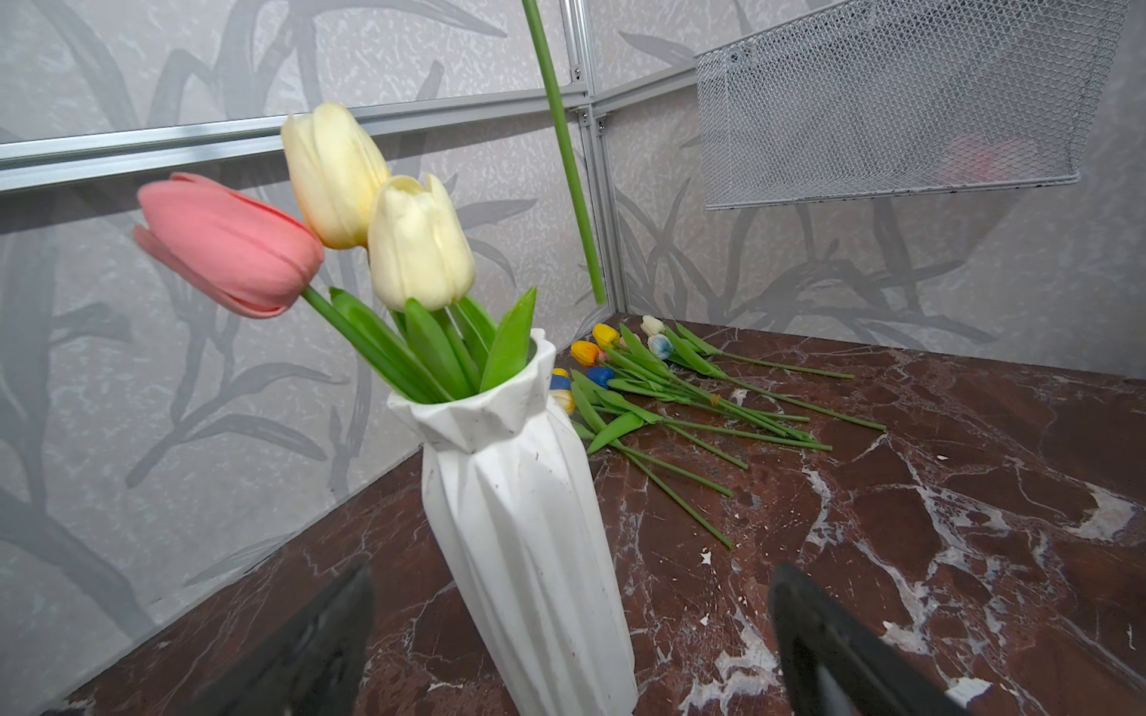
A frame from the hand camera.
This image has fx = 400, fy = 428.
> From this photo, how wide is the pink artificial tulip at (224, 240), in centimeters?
Around 3 centimeters across.
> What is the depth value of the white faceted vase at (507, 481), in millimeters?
That's 161 millimeters.
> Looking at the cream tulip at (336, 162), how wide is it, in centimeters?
Around 3 centimeters, I'd say.
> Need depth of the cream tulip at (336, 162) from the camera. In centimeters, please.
The cream tulip at (336, 162) sits about 13 centimeters away.
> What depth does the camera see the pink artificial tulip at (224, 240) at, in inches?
Maybe 5 inches.
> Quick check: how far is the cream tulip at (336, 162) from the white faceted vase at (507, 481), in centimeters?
Approximately 12 centimeters.
